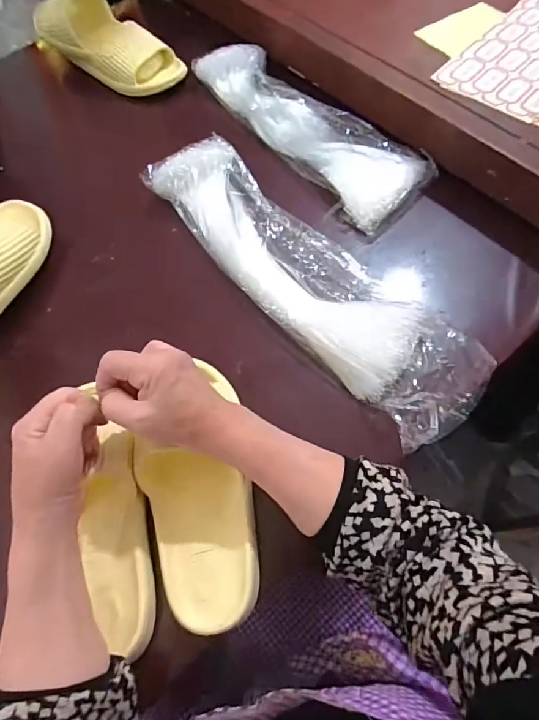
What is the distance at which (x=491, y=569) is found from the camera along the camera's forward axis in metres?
0.293

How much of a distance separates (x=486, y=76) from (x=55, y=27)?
68.2 cm

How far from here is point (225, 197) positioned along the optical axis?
1.859ft

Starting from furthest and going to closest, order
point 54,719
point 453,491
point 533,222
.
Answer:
1. point 453,491
2. point 533,222
3. point 54,719

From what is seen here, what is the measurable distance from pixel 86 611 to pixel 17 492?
0.349ft

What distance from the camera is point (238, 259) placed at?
1.743 ft

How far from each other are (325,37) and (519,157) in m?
0.340

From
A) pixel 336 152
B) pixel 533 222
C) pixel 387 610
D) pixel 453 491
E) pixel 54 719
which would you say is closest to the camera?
pixel 54 719

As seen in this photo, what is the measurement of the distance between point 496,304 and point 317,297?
209mm

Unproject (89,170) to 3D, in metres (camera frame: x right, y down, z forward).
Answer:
(-0.269, -0.283, 0.659)

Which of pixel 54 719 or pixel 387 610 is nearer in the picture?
pixel 54 719

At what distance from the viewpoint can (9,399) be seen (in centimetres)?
51.1

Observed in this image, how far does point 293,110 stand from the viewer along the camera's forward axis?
2.088 ft

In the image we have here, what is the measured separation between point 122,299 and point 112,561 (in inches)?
11.99

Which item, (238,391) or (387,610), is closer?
(387,610)

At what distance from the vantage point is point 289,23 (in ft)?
2.176

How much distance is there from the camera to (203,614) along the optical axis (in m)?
0.381

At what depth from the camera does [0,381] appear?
0.515 metres

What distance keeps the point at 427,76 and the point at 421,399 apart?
0.440m

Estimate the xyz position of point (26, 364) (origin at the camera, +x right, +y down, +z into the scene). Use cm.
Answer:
(-28.1, 0.4, 52.1)

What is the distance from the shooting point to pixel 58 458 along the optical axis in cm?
33.9

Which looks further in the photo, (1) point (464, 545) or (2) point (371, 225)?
(2) point (371, 225)

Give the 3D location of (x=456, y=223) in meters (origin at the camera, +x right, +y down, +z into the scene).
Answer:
(0.242, -0.177, 0.567)
